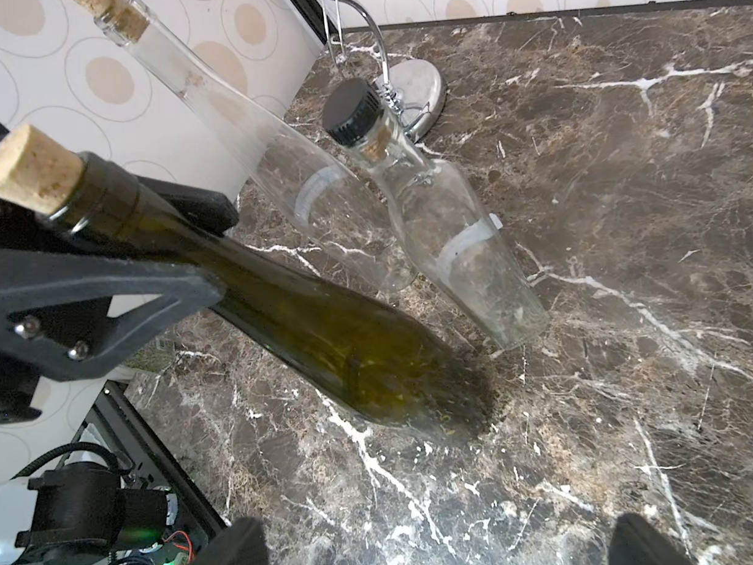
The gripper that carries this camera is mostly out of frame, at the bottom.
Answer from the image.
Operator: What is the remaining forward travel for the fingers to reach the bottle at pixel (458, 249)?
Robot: approximately 17.8 cm
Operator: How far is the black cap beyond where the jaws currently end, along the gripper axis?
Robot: approximately 13.4 cm
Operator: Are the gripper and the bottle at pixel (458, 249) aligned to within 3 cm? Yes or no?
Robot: yes
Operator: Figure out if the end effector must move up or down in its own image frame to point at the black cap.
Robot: up
